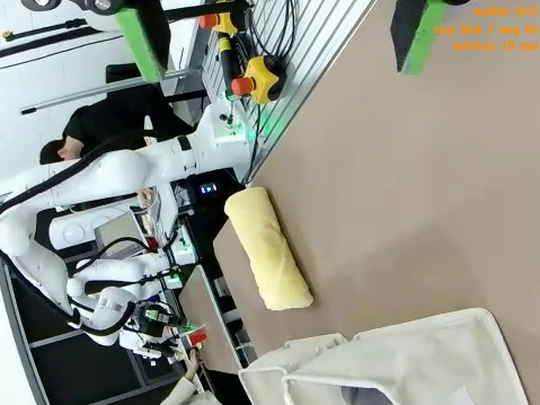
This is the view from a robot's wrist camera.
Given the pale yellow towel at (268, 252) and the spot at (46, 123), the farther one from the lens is the spot at (46, 123).
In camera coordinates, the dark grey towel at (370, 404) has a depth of 18.0 inches.
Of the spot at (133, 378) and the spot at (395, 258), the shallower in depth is the spot at (395, 258).
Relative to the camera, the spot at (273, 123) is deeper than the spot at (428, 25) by 33.0 inches.
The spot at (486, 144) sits 12.0 inches from the camera.
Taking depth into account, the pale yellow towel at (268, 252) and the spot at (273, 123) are 15.1 inches apart.
